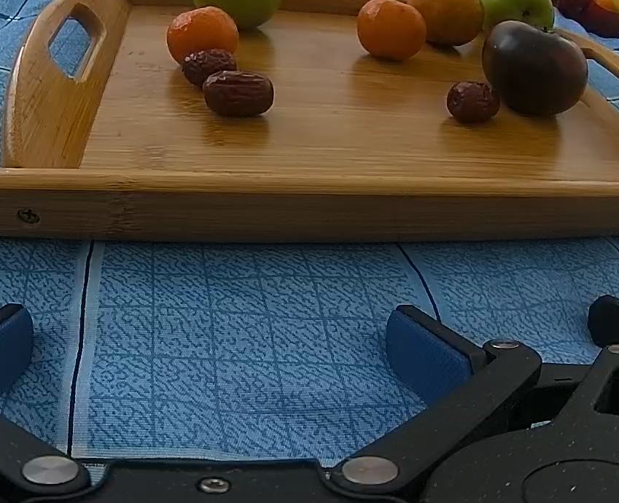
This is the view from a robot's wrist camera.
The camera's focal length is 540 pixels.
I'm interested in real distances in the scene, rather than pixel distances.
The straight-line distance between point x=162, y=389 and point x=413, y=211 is 101 mm.
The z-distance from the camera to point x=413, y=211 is 184 mm.
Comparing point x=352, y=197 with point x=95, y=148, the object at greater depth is point x=95, y=148.
